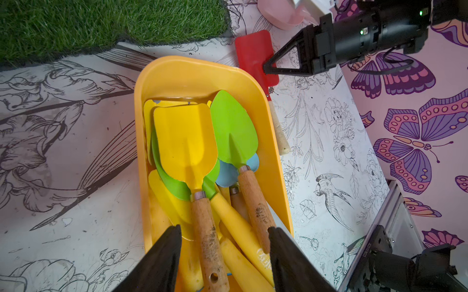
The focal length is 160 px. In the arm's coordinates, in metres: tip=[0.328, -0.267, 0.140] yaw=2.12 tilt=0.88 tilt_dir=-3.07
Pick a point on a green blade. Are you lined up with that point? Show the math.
Green blade: pixel (236, 137)
Where the gripper would land if it went straight down: (183, 217)
Gap right in the picture ≈ 0.067 m
Gap up in the picture ≈ 0.094 m
Picture right, in the arm's axes = (cos(yaw), sin(yaw)) = (cos(2.12), sin(2.12)) = (-0.522, 0.853)
Picture up, in the arm's axes = (-sin(yaw), cos(yaw)) = (-0.853, -0.522)
Move = gap right × picture right + gap up × picture up = 0.067 × (-0.522, 0.853) + 0.094 × (-0.853, -0.522) = (-0.115, 0.008) m
New position = tip + move = (0.328, -0.267) + (-0.115, 0.008) = (0.213, -0.259) m
Length of the move = √((-0.115)² + 0.008²) = 0.115 m
Lined up (within 0.02 m)? 0.115 ≥ 0.02, so no
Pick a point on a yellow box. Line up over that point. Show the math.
Yellow box: pixel (174, 78)
Where the gripper would land if it went straight down: (183, 217)
Gap right in the picture ≈ -0.024 m
Gap up in the picture ≈ 0.144 m
Picture right, in the arm's axes = (cos(yaw), sin(yaw)) = (cos(2.12), sin(2.12)) = (-0.522, 0.853)
Picture up, in the arm's axes = (-sin(yaw), cos(yaw)) = (-0.853, -0.522)
Move = gap right × picture right + gap up × picture up = -0.024 × (-0.522, 0.853) + 0.144 × (-0.853, -0.522) = (-0.110, -0.096) m
New position = tip + move = (0.328, -0.267) + (-0.110, -0.096) = (0.218, -0.363) m
Length of the move = √((-0.110)² + (-0.096)²) = 0.146 m
Lined up to begin with (within 0.02 m)? 0.146 ≥ 0.02, so no
